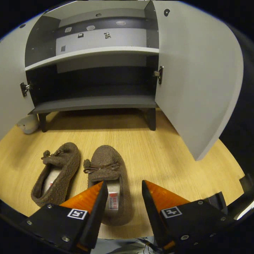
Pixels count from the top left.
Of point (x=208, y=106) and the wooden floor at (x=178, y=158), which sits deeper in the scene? the wooden floor at (x=178, y=158)
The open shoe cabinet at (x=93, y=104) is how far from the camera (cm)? 34.8 cm
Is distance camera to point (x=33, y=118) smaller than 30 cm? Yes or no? no
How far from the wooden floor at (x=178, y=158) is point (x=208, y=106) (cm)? 24.5 cm
